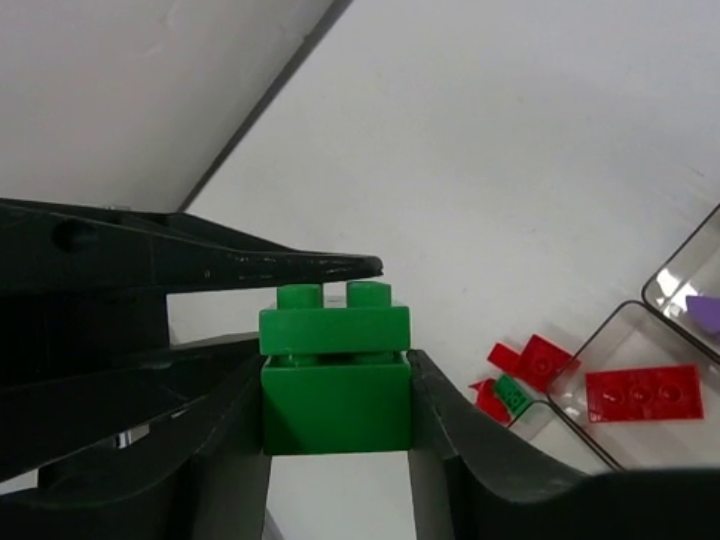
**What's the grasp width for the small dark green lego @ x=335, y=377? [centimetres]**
roughly 3.1 centimetres

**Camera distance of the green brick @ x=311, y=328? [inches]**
roughly 5.0 inches

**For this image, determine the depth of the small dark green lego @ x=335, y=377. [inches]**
roughly 4.9 inches

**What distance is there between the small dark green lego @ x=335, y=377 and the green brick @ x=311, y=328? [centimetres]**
roughly 1.2 centimetres

